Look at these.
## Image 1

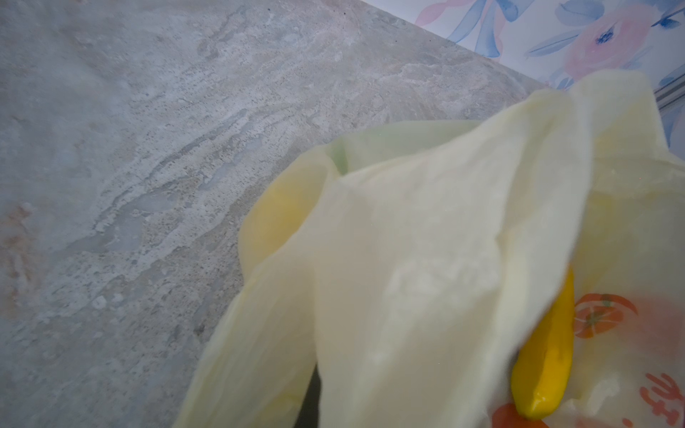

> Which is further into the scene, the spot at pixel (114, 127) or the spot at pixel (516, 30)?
spot at pixel (516, 30)
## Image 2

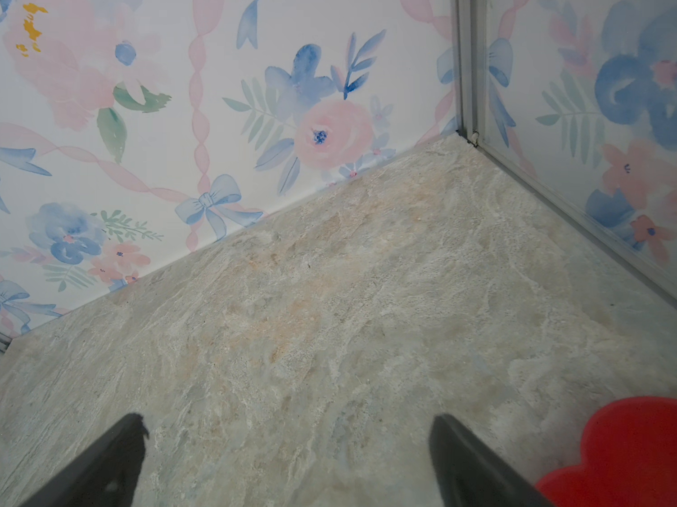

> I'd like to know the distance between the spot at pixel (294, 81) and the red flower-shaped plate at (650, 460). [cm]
54.7
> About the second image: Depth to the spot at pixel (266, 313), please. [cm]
45.0
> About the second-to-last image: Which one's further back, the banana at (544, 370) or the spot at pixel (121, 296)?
banana at (544, 370)
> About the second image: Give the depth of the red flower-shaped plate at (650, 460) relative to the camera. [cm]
24.2
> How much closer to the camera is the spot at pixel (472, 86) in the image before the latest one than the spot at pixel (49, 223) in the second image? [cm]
15.3
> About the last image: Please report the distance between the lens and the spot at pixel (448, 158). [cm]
54.0
